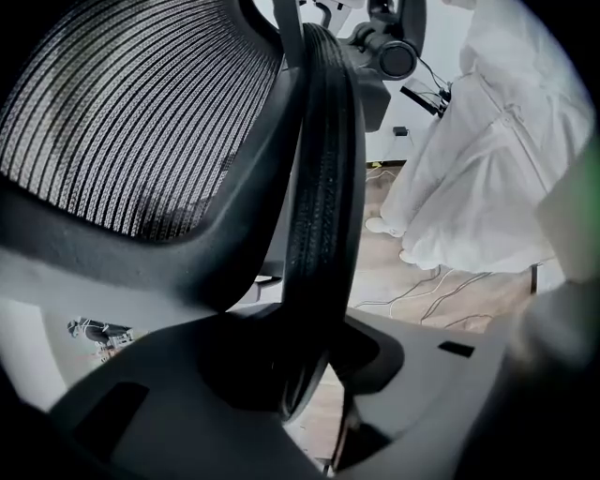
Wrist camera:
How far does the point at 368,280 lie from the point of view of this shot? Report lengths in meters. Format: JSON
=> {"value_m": 0.852}
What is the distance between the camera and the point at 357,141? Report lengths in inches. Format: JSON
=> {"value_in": 2.5}
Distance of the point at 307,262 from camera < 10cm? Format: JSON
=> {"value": true}
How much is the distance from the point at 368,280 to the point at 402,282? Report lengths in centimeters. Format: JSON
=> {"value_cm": 23.1}
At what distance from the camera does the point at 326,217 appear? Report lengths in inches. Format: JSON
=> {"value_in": 2.6}
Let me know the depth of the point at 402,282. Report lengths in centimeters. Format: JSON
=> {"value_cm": 78.8}
